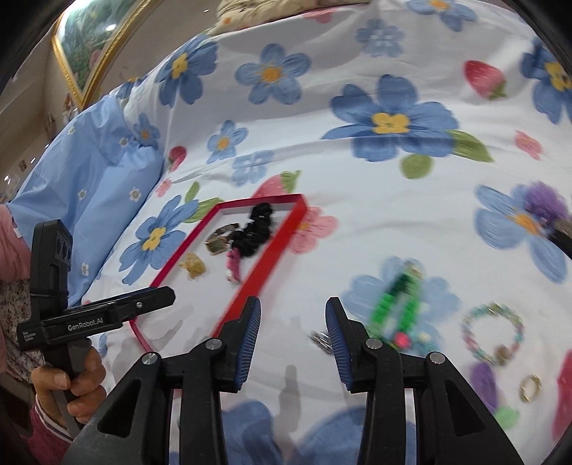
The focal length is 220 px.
Prompt: If I'm looking through this camera, how far away is the spot at 305,358 (millimeters)?
Response: 178

Prompt: Please report the distance between the lens and the tray at pixel 266,264. Use millimeters.
Response: 254

Prompt: Depth of the spot at 128,115 from the viewer (millimeters)?
Response: 599

Prompt: Estimate the true distance between the spot at 133,349 and the tray at pixel 266,264. Use millimeters.
Response: 234

